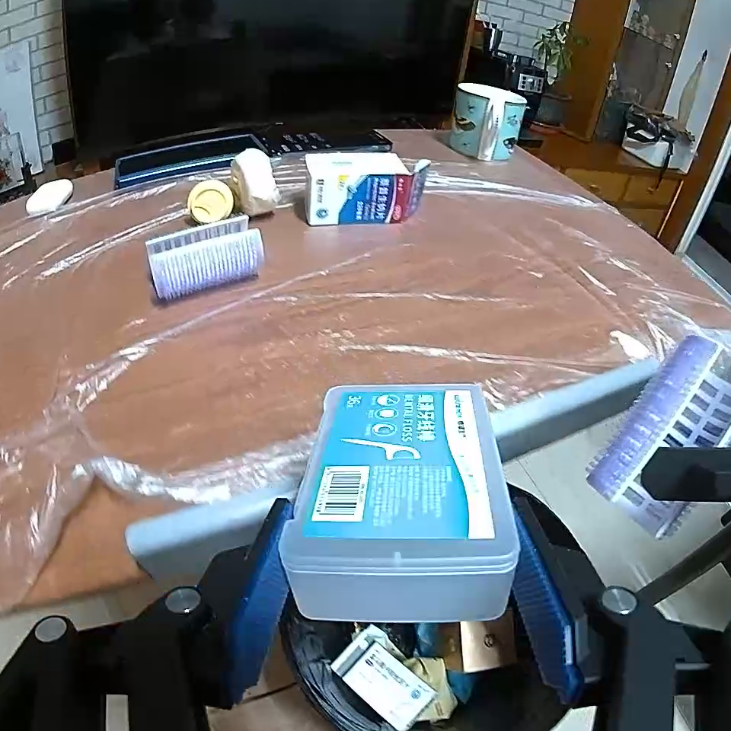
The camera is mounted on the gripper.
Prompt: Which of these is tinier in real life, the patterned mug or the translucent dental floss box at (x=403, y=490)?
Response: The translucent dental floss box

Prompt: To bring the patterned mug to the yellow round lid, is the motion to the right or to the left in the image?
Response: Left

Prompt: When the translucent dental floss box at (x=403, y=490) is moved over to the beige roll, does it end up farther from the camera or closer to it?
Response: Farther

Prompt: To get the patterned mug over to the beige roll, would it have to move closer to the camera or farther from the camera?
Response: Closer

Prompt: Imagine someone sliding the yellow round lid over to the translucent dental floss box at (x=403, y=490). Right or left, in the image?
Response: Right

